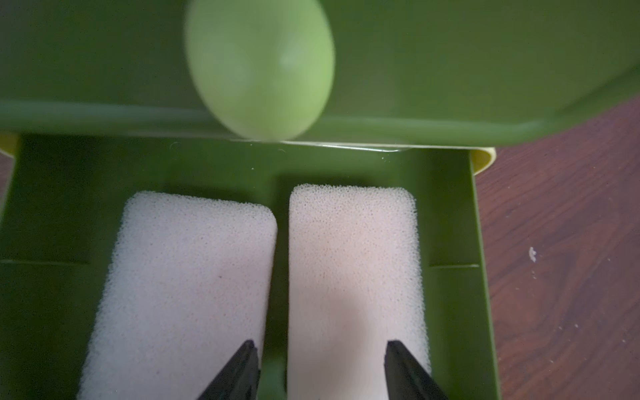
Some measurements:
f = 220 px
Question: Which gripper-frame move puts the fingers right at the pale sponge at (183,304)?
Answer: 6.1 cm to the left, 1.0 cm up and 1.0 cm forward

